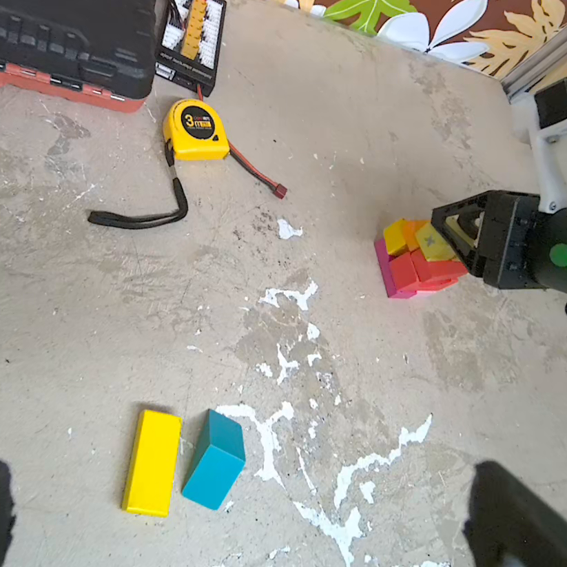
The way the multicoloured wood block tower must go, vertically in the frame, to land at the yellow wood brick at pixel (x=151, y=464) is down.
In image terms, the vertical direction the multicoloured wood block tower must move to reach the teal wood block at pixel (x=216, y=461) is down.
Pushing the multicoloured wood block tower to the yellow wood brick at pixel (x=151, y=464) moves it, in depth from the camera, closer
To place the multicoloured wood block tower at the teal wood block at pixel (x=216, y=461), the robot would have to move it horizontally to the left in the image.
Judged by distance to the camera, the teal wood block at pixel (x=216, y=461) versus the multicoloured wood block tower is closer.
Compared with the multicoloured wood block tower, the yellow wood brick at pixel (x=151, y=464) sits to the left in the photo.
